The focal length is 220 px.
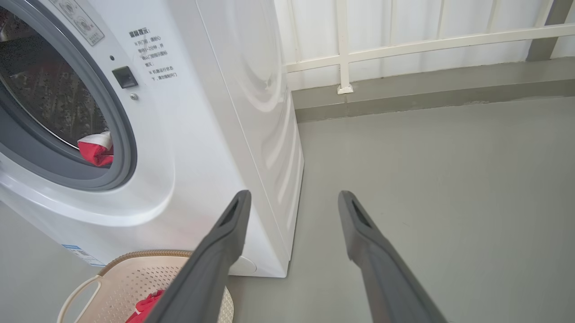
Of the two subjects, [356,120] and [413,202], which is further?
[356,120]

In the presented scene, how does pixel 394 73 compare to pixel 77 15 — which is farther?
pixel 394 73

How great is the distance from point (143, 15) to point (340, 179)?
62.0 centimetres

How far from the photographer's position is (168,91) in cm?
22.5

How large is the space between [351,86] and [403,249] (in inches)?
33.20

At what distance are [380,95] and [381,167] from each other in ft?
1.369

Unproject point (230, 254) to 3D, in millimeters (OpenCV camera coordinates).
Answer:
(-20, 33, 78)

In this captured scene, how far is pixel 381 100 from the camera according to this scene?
0.940 meters

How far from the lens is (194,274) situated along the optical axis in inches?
2.44

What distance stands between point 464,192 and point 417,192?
112 mm

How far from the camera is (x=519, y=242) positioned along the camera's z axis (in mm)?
433

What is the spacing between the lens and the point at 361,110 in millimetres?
977

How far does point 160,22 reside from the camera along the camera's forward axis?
185 mm

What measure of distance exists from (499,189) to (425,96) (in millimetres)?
499

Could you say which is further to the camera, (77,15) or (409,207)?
(409,207)

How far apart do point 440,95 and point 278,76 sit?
29.73 inches

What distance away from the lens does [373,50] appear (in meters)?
0.925

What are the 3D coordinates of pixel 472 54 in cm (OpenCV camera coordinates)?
(84.3, -49.5, 97.1)

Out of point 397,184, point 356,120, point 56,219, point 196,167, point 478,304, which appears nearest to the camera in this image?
point 196,167

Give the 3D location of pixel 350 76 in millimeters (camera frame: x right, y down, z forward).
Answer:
(320, -438, 1121)

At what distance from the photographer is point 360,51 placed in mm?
956

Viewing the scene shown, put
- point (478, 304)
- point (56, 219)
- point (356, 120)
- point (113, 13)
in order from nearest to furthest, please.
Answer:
point (113, 13)
point (478, 304)
point (56, 219)
point (356, 120)

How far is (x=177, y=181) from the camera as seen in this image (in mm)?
311
